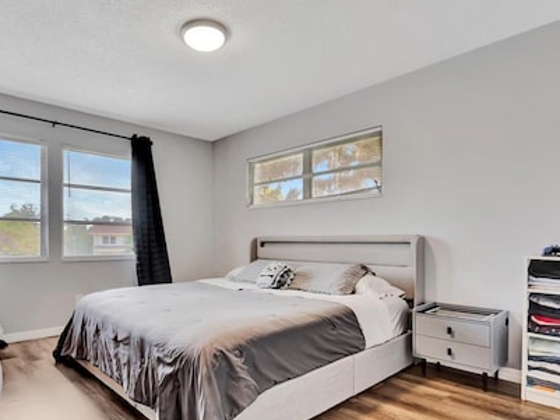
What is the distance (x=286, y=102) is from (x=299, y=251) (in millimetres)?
1670

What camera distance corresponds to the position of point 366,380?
2.60 m

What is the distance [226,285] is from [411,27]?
8.96ft

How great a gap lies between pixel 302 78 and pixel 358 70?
507mm

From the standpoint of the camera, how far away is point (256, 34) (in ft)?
9.25

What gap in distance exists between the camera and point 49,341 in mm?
3631

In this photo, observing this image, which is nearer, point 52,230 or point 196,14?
point 196,14

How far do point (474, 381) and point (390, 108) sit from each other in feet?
8.10

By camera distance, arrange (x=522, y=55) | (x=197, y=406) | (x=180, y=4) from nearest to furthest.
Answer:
(x=197, y=406) → (x=180, y=4) → (x=522, y=55)

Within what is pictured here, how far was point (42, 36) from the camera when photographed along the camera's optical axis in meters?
2.72

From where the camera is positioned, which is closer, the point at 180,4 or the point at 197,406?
the point at 197,406

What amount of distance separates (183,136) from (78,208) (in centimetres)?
180

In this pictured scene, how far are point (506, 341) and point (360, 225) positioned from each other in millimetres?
1564

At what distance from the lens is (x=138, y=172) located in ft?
15.2

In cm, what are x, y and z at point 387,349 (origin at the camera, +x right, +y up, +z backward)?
(83, -110, -285)

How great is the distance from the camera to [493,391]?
2.63 m

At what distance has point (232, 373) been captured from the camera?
5.64 feet

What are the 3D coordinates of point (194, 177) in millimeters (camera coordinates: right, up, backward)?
(-1281, 454, -5416)

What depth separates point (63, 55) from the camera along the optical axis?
9.78 feet

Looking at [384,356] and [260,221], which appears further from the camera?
[260,221]

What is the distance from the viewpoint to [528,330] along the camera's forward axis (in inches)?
99.3

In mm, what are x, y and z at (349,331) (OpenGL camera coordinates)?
(473, -848, -2515)

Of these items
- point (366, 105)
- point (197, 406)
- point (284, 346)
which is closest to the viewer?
point (197, 406)
